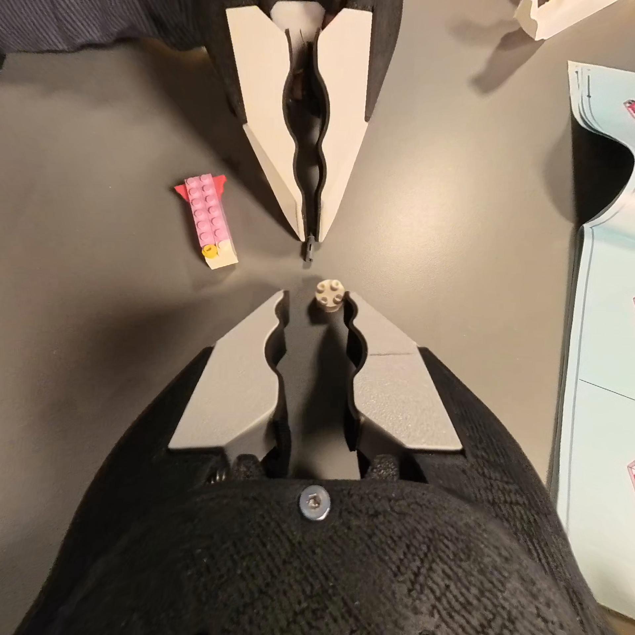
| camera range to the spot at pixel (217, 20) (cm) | 11 |
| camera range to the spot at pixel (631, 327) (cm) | 15 |
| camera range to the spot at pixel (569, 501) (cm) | 13 |
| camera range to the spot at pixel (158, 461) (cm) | 6 |
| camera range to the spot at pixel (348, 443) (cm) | 13 |
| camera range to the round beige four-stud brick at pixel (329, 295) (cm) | 15 |
